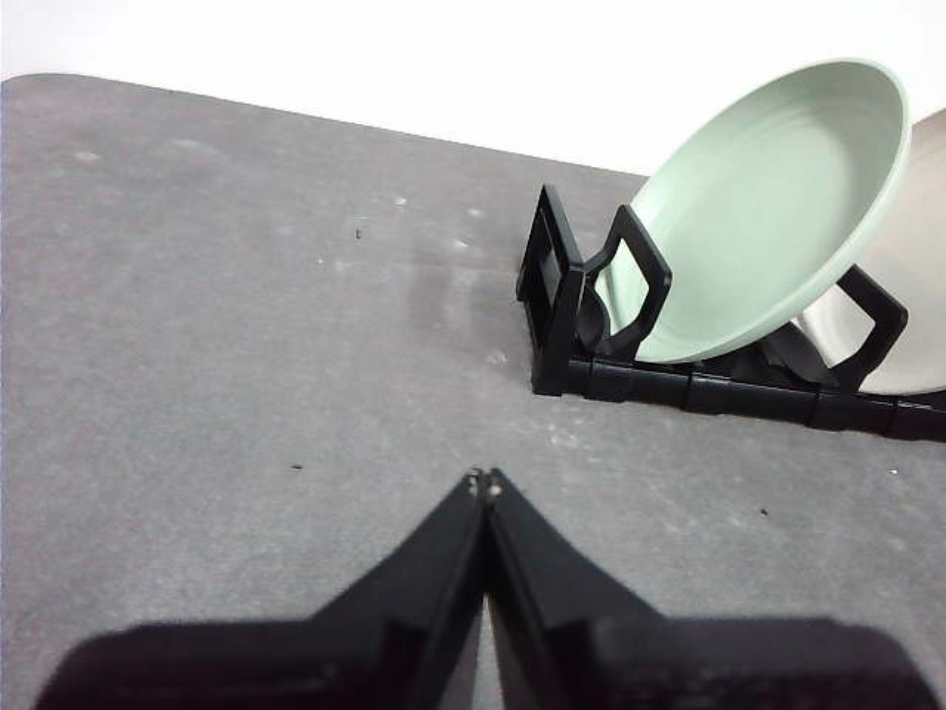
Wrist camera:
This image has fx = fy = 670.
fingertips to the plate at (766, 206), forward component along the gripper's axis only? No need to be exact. 11 inches
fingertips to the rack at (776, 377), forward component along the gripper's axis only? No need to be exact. 11 inches
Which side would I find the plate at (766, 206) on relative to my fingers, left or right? right
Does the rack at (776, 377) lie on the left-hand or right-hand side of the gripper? right
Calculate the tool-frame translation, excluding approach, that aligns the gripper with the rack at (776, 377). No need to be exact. right 7 inches, then down 3 inches
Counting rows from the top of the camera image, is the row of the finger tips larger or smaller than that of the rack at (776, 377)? larger
